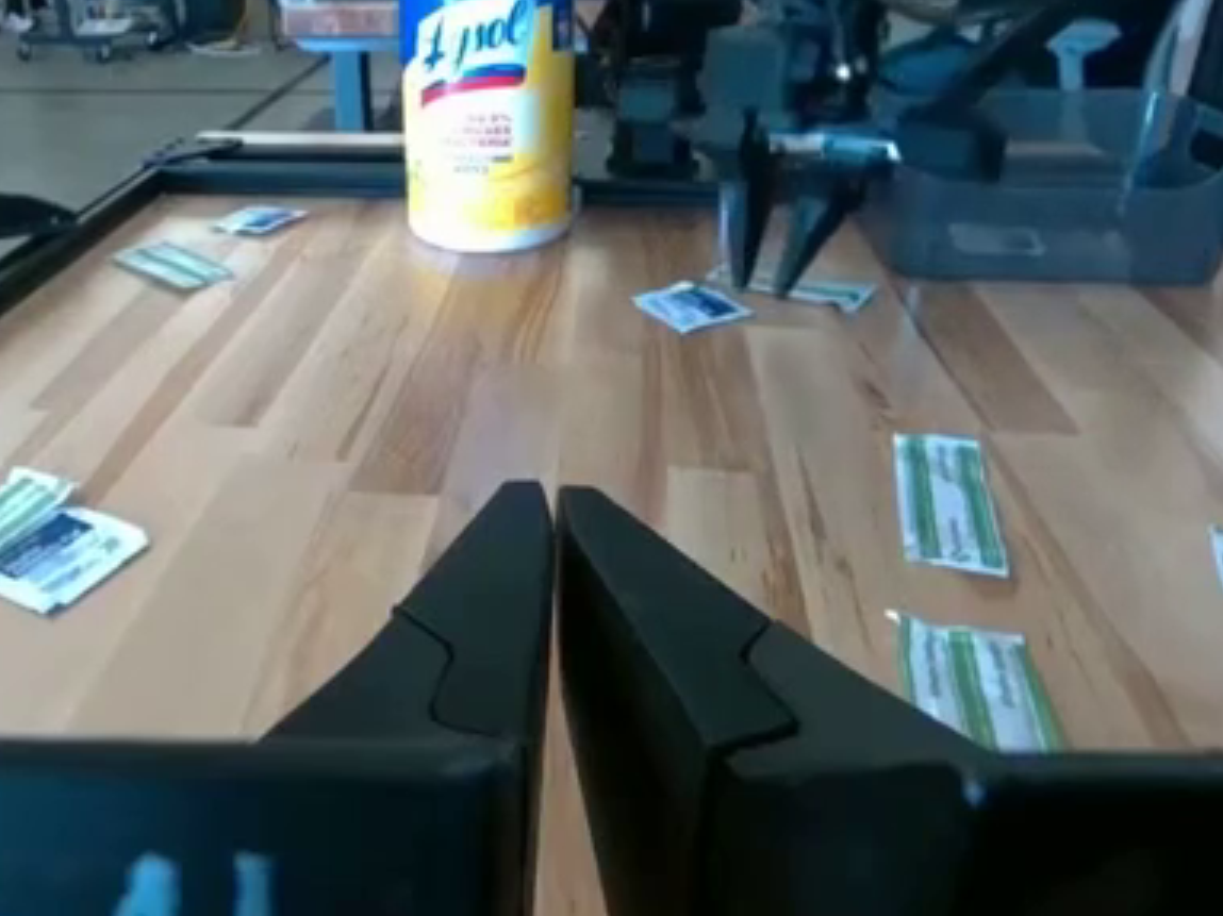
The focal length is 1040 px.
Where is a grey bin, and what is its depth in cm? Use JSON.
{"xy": [1119, 196], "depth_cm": 54.9}
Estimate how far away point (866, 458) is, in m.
0.427
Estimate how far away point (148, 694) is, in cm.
31.9
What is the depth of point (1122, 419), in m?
0.448
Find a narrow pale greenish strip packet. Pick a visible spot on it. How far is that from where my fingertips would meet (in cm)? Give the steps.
Where the fingertips would meet: at (566, 544), depth: about 11.0 cm
Narrow pale greenish strip packet: at (969, 681), depth: about 31.3 cm
Ahead = object depth - fingertip depth = 31.3 - 11.0 = 20.3 cm
Right of the fingertips: about 14.2 cm
Down from the fingertips: about 7.8 cm
Straight-line distance = sqrt(ahead^2 + right^2 + down^2) = sqrt(20.3^2 + 14.2^2 + 7.8^2) = 26.0 cm
